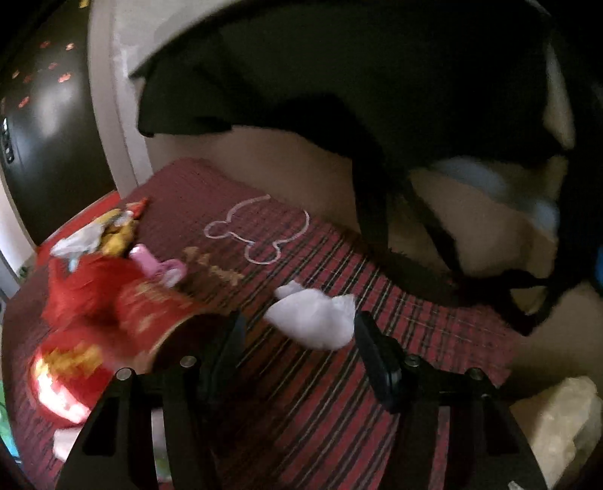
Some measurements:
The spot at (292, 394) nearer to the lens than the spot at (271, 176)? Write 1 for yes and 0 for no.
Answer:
1
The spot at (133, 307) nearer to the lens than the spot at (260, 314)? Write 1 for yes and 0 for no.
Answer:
1
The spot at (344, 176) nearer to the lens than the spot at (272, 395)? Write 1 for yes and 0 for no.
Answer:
0
